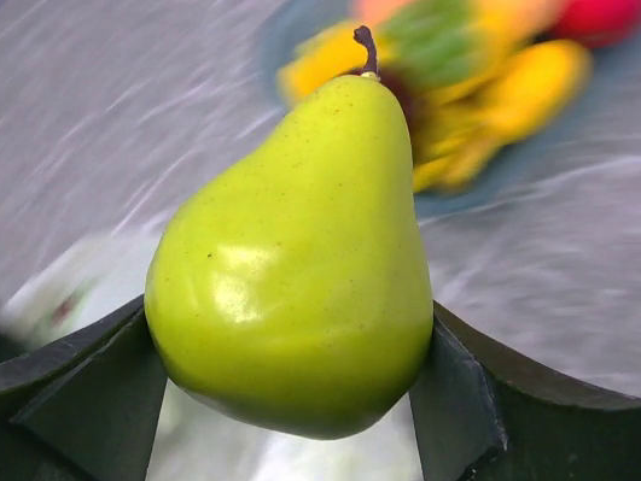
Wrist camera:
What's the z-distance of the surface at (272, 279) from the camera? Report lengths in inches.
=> 3.8 inches
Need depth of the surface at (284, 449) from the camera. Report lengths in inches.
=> 15.2 inches
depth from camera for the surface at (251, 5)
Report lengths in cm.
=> 55.4 centimeters
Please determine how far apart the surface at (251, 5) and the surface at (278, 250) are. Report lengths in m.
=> 0.539 meters
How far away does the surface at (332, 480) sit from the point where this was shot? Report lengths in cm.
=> 37.4 centimeters
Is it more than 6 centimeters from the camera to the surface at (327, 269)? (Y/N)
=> Y
